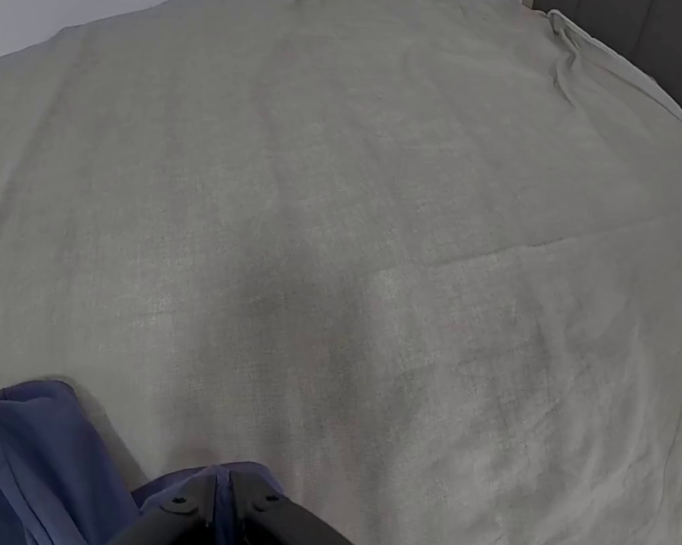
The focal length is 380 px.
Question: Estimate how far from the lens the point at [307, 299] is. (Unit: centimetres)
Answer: 21 centimetres.

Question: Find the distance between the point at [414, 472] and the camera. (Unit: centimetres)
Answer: 17 centimetres.

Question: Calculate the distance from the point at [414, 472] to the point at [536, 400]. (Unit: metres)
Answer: 0.08 metres.

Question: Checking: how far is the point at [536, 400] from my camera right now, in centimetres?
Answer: 19 centimetres.

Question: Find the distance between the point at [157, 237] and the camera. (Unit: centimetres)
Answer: 22 centimetres.

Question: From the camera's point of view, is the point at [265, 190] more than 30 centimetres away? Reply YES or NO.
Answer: NO.

